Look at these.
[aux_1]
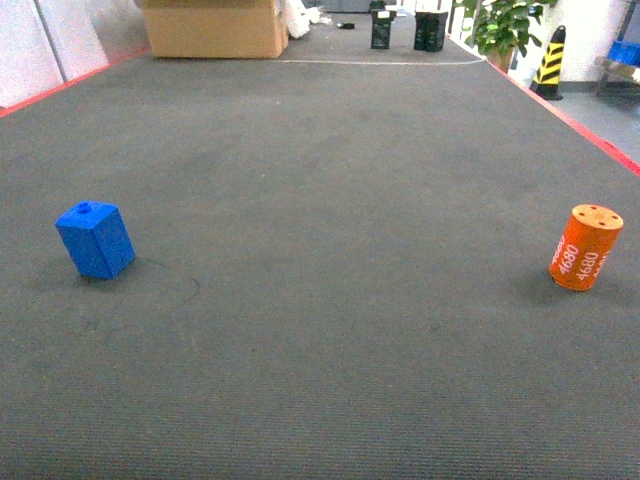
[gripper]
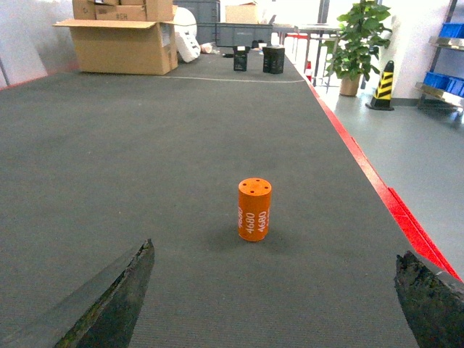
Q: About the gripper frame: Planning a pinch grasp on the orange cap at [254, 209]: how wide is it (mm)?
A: about 43 millimeters
